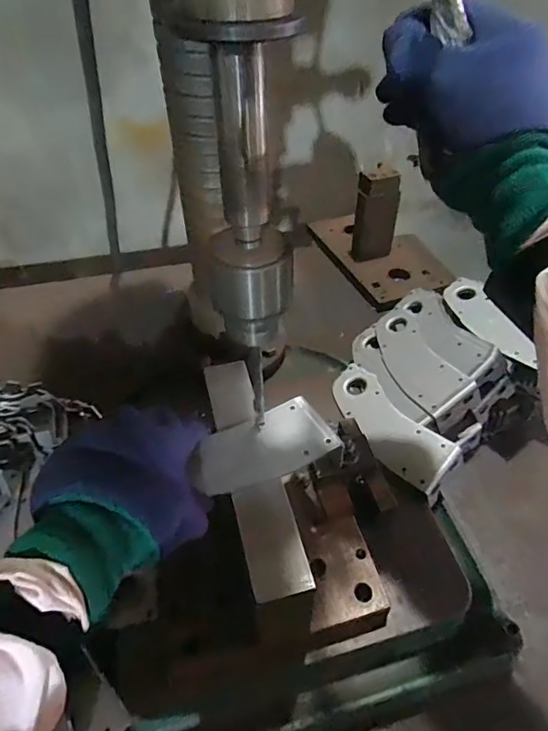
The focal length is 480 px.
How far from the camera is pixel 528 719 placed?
404 millimetres

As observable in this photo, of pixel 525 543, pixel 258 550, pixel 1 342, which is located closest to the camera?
pixel 258 550

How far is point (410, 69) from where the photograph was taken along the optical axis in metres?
0.27

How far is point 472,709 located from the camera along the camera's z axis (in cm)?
40.8

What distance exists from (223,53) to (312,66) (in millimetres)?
1003

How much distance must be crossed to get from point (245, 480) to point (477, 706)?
285mm

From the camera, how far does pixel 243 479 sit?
0.37 meters

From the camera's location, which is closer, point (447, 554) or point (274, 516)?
point (274, 516)

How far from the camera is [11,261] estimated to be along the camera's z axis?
1281 mm

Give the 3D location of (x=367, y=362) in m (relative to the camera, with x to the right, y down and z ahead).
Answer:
(0.120, -0.004, 0.607)

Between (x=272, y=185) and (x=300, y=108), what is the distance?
0.20m

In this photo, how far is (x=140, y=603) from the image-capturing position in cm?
42.1

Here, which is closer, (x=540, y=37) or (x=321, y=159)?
(x=540, y=37)

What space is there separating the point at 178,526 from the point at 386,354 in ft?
1.21

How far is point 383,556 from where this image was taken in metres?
0.45

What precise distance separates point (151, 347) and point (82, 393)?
126 mm

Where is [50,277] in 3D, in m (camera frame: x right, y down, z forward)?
(-0.608, -0.241, 1.334)

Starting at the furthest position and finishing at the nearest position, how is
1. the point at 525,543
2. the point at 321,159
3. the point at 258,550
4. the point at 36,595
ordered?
the point at 321,159, the point at 525,543, the point at 258,550, the point at 36,595

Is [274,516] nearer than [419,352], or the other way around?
[274,516]

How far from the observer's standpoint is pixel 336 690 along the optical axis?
16.04 inches

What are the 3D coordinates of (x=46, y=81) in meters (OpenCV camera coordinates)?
(-0.498, -0.626, 1.067)

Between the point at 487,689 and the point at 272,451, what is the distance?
0.28 metres

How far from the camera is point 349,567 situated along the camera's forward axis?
412mm
